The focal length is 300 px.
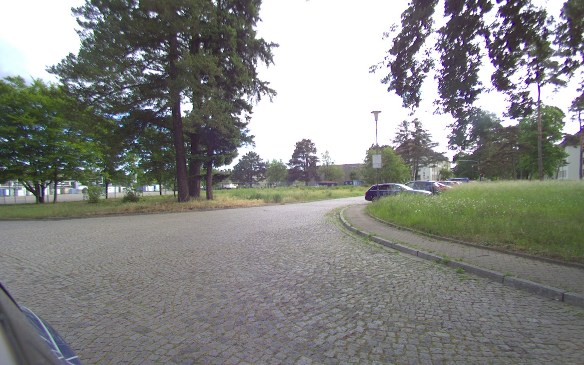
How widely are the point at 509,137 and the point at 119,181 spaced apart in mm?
42585

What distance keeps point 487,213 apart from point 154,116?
760 inches

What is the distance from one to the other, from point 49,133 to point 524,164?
9364 centimetres

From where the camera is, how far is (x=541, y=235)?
6.98m

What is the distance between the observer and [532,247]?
20.0ft

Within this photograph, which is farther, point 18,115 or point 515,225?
point 18,115

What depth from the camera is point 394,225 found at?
1047 cm

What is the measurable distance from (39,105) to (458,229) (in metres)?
32.1

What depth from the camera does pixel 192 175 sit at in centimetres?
2444

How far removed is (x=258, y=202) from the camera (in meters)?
23.8

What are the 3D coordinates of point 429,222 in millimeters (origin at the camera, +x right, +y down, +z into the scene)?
(4298, 1208, 9152)

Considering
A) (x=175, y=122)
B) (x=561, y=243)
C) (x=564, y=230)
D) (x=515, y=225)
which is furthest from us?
(x=175, y=122)

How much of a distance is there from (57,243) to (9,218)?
13148 millimetres

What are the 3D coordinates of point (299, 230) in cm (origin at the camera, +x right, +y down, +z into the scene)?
(43, 168, 1068)

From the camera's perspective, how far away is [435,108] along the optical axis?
7.56 meters

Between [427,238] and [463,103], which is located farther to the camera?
[427,238]

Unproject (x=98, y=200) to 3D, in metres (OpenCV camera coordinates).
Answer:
(-16.43, 1.59, 26.41)

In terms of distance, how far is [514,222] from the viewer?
9034mm

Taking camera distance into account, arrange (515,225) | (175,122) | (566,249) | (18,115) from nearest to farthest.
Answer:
1. (566,249)
2. (515,225)
3. (175,122)
4. (18,115)

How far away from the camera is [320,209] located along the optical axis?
20128mm

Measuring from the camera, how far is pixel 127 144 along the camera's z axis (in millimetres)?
22052

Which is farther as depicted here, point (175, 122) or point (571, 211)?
point (175, 122)

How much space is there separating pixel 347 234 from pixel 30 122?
28189 millimetres
